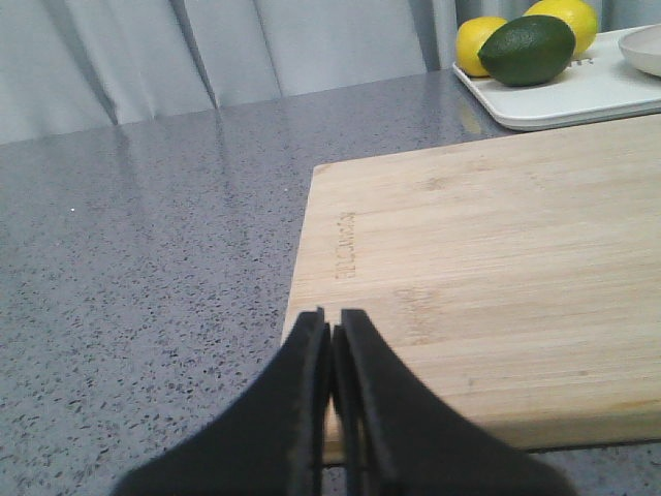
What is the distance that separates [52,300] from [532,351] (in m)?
0.264

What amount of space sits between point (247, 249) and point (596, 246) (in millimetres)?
189

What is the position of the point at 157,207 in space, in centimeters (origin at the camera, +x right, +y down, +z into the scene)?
(-13.6, -1.6, 40.2)

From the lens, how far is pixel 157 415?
0.669 feet

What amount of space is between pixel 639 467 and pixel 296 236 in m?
0.210

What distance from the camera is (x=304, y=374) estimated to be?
8.4cm

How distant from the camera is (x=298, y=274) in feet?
0.804

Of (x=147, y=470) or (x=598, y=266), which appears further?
(x=598, y=266)

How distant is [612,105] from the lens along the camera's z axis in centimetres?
38.7

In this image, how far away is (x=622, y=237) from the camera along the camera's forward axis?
228 millimetres

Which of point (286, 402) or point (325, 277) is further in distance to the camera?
point (325, 277)

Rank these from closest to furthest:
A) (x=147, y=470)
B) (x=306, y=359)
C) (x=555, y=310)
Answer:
1. (x=147, y=470)
2. (x=306, y=359)
3. (x=555, y=310)

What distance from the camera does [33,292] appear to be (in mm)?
315

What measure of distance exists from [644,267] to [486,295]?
0.064 m

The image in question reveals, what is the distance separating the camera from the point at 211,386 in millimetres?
212

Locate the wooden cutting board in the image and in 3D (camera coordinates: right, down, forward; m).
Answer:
(496, 280), at (0.070, 0.023, 0.215)

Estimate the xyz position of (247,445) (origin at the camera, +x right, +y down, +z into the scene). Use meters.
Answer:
(-0.010, 0.027, 0.064)

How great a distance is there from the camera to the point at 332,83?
2.154ft
